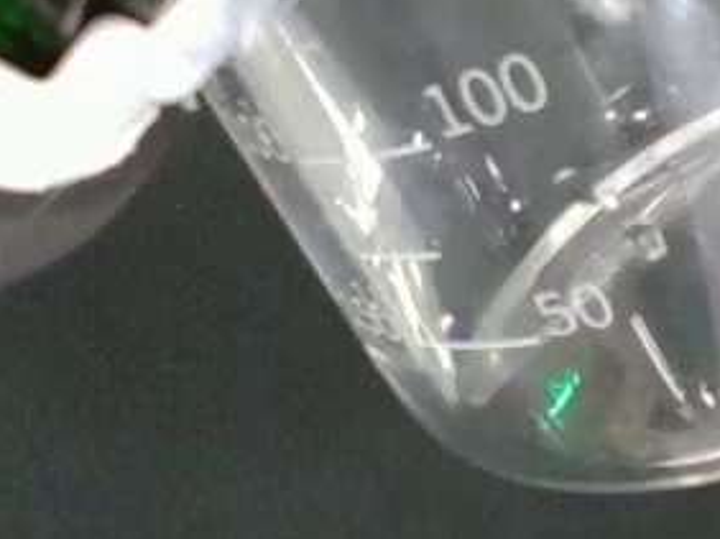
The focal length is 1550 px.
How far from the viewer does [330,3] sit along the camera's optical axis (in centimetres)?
13.7

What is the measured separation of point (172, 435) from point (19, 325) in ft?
0.103

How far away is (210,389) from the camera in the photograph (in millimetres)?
262

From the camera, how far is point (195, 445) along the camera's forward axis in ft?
0.860

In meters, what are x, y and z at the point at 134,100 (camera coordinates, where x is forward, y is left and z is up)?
(0.130, 0.019, 0.014)

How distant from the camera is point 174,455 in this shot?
26.1cm

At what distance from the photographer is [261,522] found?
268mm

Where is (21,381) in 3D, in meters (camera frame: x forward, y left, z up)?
(0.251, 0.054, -0.018)

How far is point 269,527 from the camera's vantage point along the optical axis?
0.268m

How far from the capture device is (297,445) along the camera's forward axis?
26.9cm

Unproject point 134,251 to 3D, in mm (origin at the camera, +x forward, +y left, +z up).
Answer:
(256, 37, 3)

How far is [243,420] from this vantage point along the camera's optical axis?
0.265m

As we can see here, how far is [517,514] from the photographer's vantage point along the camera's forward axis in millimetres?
286
